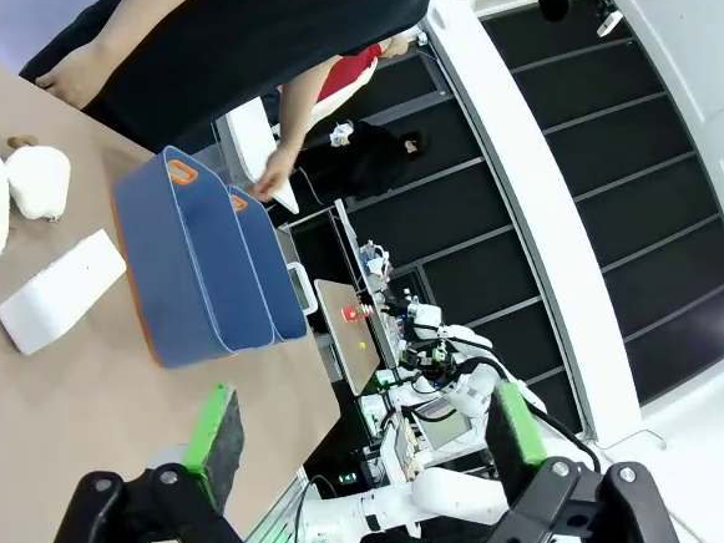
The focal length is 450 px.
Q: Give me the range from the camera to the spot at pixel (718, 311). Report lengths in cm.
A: About 383 cm
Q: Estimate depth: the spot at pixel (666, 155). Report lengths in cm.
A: About 406 cm
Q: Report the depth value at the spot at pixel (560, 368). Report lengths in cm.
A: About 414 cm
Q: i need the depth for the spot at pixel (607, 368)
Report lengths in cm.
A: About 389 cm
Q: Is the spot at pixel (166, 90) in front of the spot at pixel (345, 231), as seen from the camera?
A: Yes
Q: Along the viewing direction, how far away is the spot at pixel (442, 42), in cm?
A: About 447 cm
